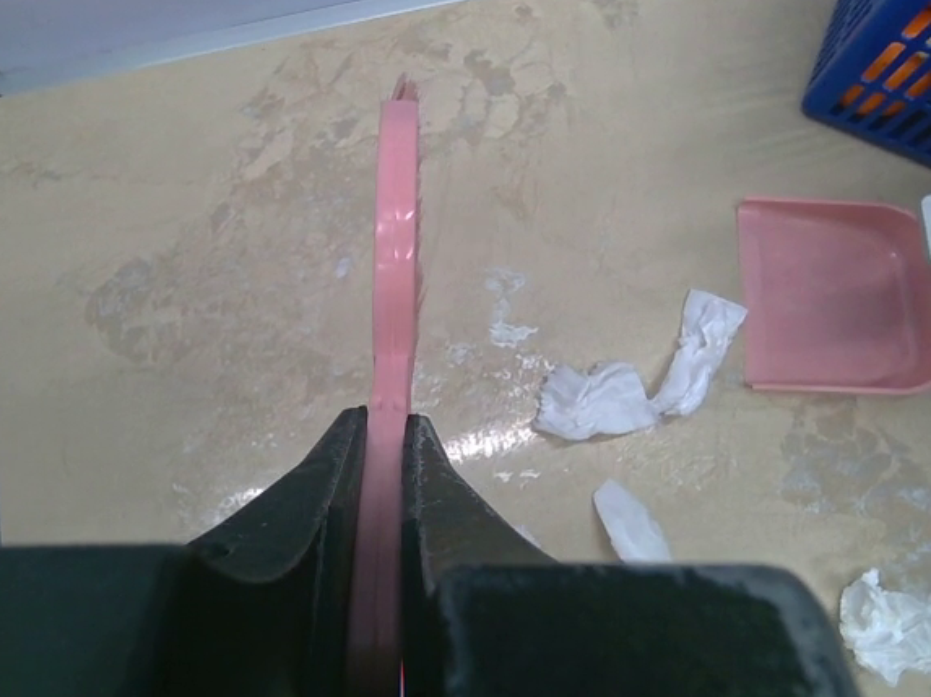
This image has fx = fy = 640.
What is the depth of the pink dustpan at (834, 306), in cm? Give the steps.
Physical span ~ 13.9 cm
Endpoints: (834, 202), (834, 390)
Apparent span = 390 - 202 = 188 px
Distance = focal length * physical span / apparent span = 640 * 13.9 / 188 = 47.3 cm
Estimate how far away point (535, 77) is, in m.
0.50
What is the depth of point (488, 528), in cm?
8.3
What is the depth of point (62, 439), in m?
0.41
